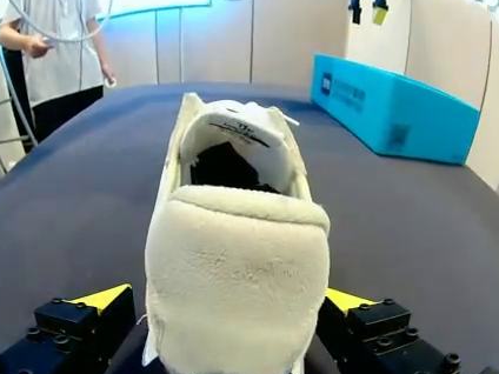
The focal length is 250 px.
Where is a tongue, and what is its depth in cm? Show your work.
Location: (224, 121)
Opposite edges: (189, 124), (287, 154)
Apparent span = √((287 - 189)² + (154 - 124)²) = 102 px
True span ≈ 5.0 cm
Depth = focal length × true span / apparent span = 250 × 5.0 / 102 = 12.3 cm
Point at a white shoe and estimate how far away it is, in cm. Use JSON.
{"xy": [268, 251], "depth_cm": 6.1}
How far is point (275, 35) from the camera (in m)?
1.461
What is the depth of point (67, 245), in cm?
19.3
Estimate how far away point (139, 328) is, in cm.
13.8
